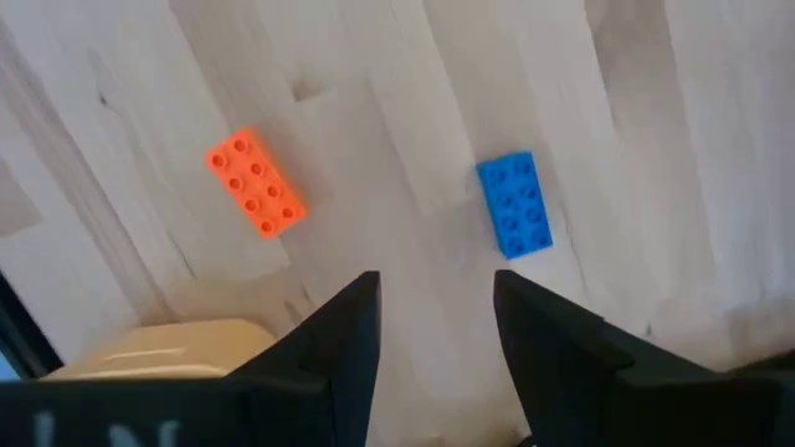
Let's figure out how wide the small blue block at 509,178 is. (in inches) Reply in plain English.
The small blue block at 509,178 is approximately 1.4 inches in width.

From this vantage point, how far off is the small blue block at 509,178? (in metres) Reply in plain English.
The small blue block at 509,178 has a depth from the camera of 0.251 metres.

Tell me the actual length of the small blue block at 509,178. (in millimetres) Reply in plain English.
The real-world length of the small blue block at 509,178 comes to approximately 65 millimetres.

